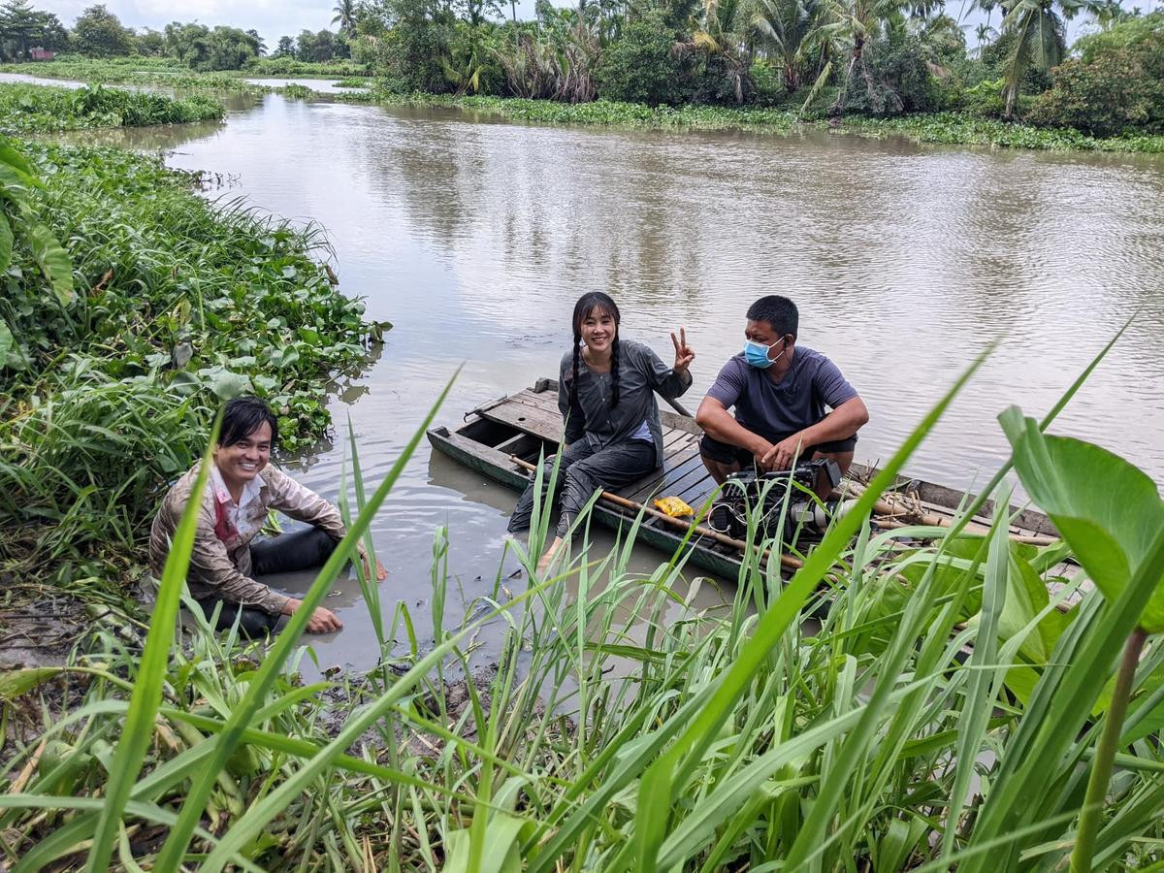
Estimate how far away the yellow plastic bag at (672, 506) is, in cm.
413.7
